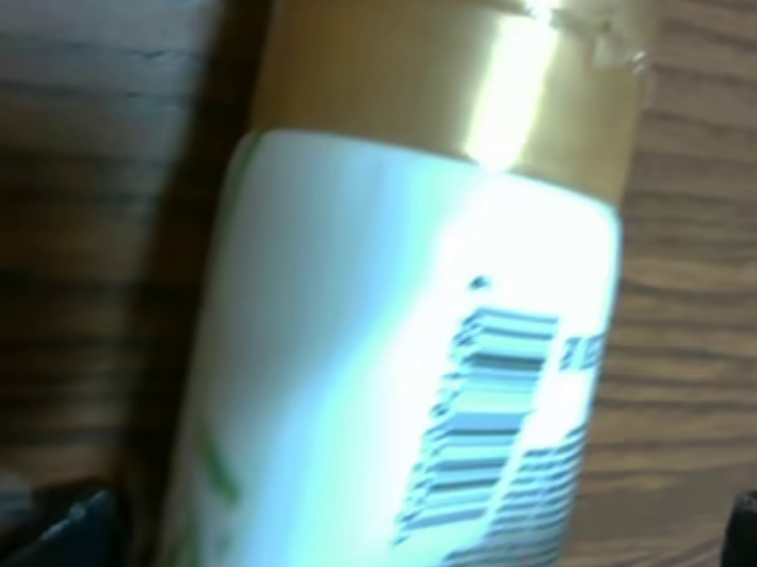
jaw tip to the gold cap at <460, 25> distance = 2.6 inches.
